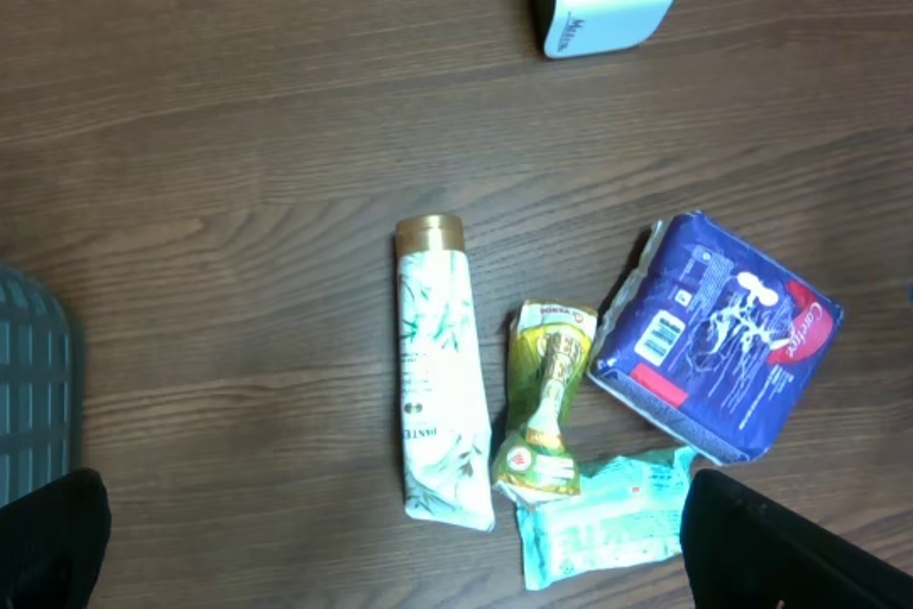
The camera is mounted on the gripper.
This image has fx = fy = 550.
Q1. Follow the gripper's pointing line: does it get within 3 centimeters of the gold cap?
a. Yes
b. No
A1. b

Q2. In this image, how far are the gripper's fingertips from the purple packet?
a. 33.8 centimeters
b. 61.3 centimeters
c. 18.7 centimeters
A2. a

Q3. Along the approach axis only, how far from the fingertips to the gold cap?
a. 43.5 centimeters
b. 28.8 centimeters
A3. b

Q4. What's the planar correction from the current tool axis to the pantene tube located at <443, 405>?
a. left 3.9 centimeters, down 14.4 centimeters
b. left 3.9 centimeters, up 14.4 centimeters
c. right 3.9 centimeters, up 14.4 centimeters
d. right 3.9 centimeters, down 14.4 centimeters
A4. d

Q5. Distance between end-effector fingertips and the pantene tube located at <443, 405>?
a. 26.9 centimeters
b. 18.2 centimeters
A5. a

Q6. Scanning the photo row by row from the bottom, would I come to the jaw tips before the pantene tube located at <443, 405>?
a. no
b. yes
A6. b

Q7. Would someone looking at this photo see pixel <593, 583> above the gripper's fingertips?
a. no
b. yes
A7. a

